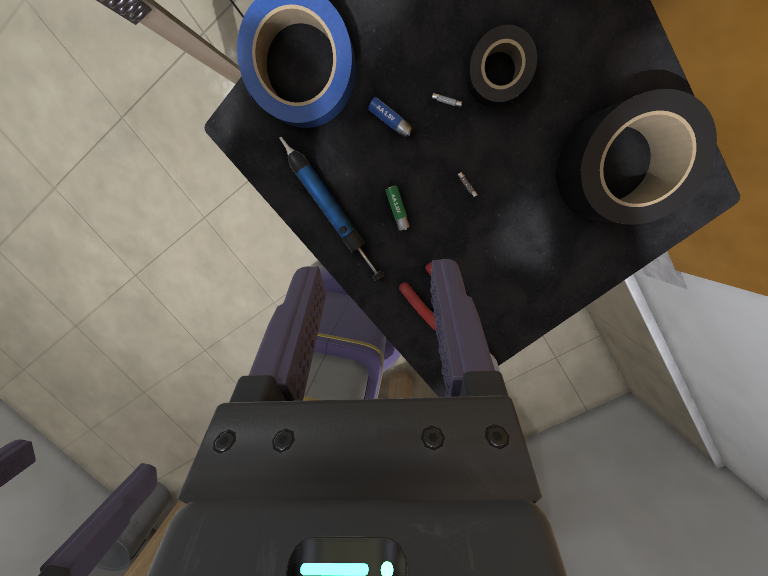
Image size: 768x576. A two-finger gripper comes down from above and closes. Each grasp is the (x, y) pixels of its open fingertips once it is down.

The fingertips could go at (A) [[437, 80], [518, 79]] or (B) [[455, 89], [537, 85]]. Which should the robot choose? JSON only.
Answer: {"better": "B", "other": "finger_hits_object"}

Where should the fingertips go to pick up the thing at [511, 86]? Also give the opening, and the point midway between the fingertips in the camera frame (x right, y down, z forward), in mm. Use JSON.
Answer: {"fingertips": [[466, 41], [527, 100]], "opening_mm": 83, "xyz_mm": [113, -216, 297]}

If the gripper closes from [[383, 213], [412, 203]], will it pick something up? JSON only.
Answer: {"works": true}

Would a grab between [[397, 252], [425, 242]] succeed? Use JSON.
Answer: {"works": false, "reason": "misses"}

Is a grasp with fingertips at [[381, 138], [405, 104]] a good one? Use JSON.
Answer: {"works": true}

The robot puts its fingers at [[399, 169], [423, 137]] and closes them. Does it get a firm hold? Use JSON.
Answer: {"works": false, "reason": "misses"}

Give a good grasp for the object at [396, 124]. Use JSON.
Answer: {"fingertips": [[381, 135], [401, 104]]}

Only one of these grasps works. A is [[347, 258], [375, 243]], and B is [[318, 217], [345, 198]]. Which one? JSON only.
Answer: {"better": "B", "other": "slips"}

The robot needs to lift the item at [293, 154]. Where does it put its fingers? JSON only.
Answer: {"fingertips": [[310, 205], [337, 184]]}

